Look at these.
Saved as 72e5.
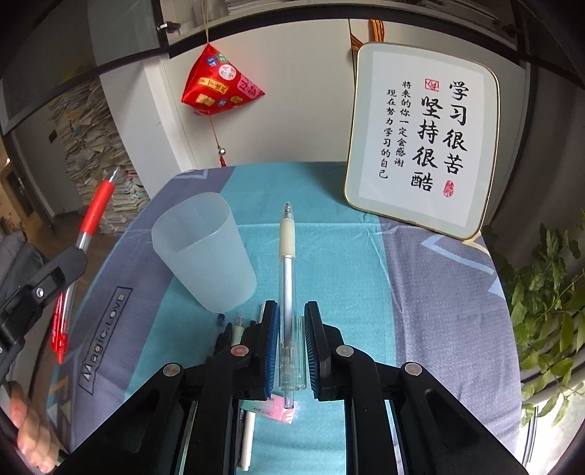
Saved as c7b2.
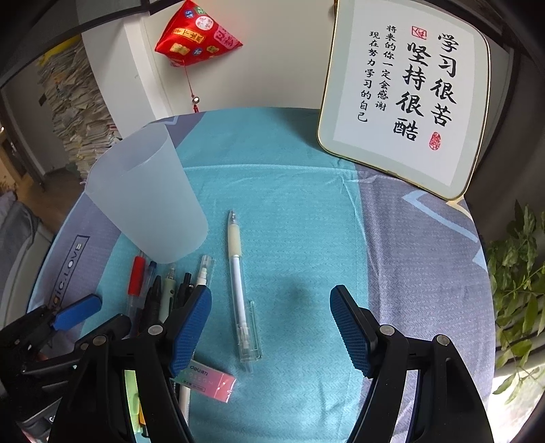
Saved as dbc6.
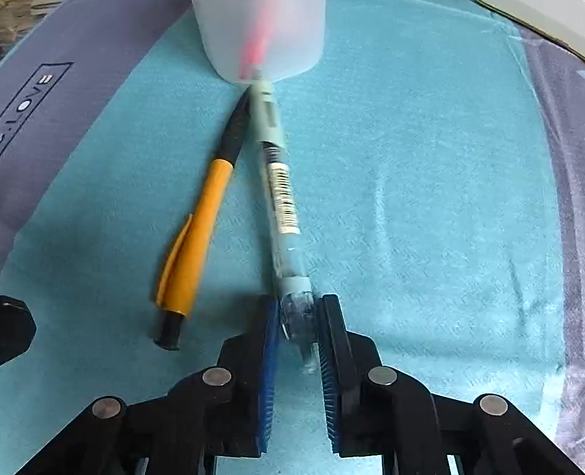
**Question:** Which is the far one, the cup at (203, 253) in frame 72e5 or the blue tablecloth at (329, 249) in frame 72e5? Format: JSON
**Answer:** {"answer": "blue tablecloth"}

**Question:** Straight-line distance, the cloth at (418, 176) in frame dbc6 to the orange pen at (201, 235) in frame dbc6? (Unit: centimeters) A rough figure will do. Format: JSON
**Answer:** {"answer_cm": 10}

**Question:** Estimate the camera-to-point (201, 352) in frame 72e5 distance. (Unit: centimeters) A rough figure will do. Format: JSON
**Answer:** {"answer_cm": 19}

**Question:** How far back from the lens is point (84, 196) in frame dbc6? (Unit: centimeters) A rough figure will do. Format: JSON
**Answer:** {"answer_cm": 16}

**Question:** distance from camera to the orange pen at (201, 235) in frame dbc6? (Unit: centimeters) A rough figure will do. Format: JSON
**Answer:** {"answer_cm": 14}

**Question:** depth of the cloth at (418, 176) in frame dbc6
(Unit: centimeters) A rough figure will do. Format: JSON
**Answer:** {"answer_cm": 15}

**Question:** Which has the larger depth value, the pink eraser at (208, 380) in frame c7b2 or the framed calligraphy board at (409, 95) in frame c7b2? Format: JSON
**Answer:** {"answer": "framed calligraphy board"}

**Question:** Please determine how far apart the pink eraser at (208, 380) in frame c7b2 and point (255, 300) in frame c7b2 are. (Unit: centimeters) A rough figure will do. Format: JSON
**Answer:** {"answer_cm": 7}

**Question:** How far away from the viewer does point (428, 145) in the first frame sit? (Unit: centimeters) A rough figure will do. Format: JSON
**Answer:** {"answer_cm": 21}

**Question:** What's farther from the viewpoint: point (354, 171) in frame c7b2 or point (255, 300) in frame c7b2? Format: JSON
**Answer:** {"answer": "point (354, 171) in frame c7b2"}

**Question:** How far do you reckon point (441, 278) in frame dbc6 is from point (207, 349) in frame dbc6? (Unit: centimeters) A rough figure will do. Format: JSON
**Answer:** {"answer_cm": 9}

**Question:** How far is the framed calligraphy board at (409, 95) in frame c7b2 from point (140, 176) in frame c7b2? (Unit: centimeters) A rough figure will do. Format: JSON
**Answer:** {"answer_cm": 25}

